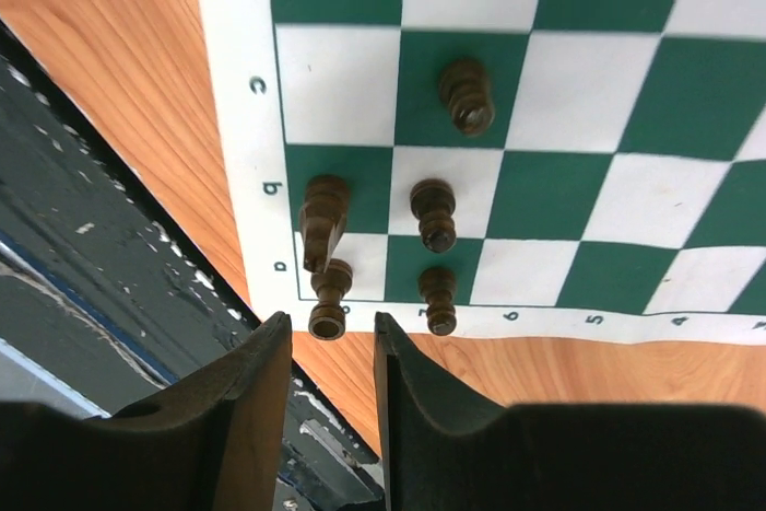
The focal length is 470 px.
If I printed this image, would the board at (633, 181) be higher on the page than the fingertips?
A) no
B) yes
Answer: B
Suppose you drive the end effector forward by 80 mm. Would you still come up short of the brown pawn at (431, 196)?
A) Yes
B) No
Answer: B
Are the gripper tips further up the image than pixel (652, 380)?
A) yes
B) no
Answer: A
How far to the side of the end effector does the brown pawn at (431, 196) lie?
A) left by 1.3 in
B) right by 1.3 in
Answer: B
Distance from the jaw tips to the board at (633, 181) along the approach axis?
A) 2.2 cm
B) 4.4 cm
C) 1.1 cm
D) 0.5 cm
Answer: B
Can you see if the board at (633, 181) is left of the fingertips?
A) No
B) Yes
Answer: A
